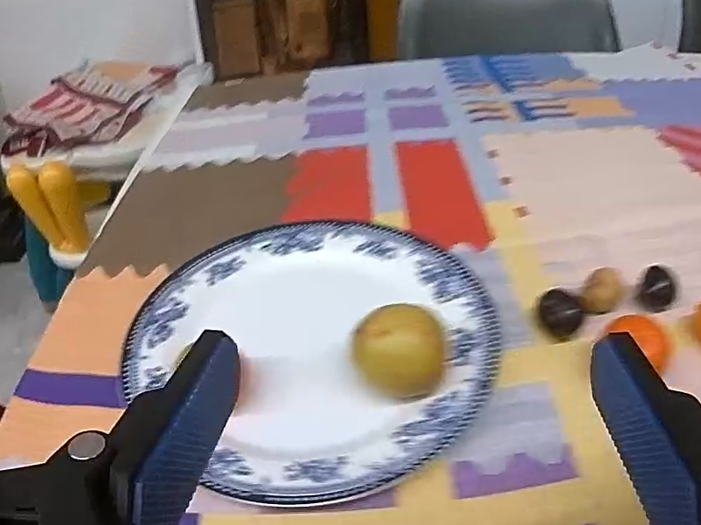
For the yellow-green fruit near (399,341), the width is 0.045 meters.
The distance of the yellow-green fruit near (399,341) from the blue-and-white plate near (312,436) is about 0.067 meters.
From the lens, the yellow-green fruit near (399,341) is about 0.246 meters away.
